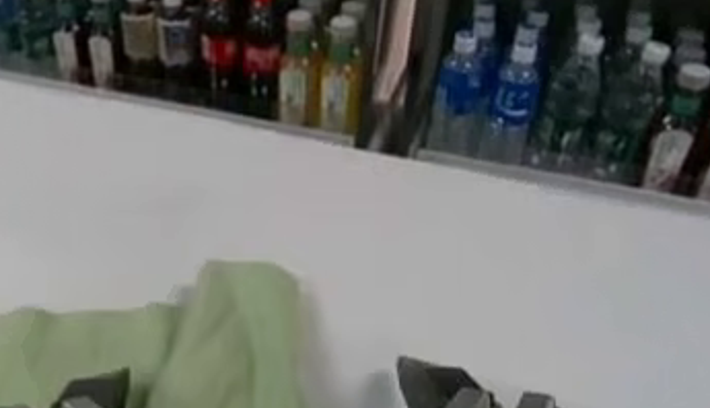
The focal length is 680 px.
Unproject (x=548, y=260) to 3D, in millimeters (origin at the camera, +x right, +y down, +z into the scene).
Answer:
(74, 22, 280)

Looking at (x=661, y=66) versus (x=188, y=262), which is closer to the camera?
(x=188, y=262)

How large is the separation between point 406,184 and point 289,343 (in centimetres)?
11.0

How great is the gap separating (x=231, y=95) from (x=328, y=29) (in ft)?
0.685

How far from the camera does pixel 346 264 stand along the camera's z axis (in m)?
0.267

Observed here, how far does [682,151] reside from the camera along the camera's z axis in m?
1.015

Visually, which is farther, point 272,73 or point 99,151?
point 272,73

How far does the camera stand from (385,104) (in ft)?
3.331

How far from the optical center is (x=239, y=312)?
0.786 ft

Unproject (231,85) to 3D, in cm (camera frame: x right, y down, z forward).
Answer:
(-21.0, -19.9, 114.1)

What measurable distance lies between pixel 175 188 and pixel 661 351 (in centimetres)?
19.8

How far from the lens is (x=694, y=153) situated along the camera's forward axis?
1.040 m

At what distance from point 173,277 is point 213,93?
0.945 m

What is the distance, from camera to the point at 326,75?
1090 millimetres

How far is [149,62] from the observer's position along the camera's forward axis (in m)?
1.155

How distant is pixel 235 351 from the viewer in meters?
0.225

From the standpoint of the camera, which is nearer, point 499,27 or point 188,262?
point 188,262

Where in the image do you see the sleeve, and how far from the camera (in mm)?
(233, 330), 233 mm
